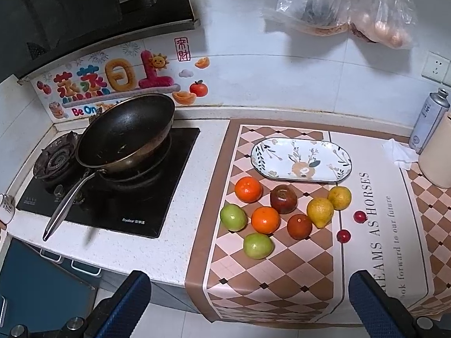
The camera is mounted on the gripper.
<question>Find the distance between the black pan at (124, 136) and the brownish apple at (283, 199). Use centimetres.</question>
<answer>52.5</answer>
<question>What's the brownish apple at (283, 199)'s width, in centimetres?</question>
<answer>6.1</answer>
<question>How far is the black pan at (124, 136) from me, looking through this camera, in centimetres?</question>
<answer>66.3</answer>
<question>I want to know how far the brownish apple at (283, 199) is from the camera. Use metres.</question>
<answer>0.526</answer>
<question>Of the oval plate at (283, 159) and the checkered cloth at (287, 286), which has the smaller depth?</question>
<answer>checkered cloth</answer>
